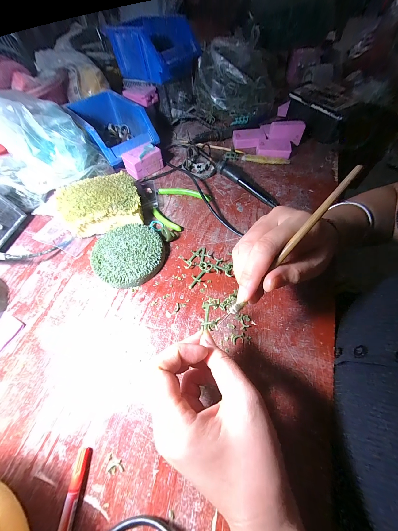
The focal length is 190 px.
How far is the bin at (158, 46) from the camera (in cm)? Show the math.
Edge pixels: (112, 49), (201, 49)
Actual span: about 19.4 cm
Span in pixels = 201 - 112 = 89 px
Distance from the camera = focal length * actual span / span in pixels = 190 * 19.4 / 89 = 41.4 cm
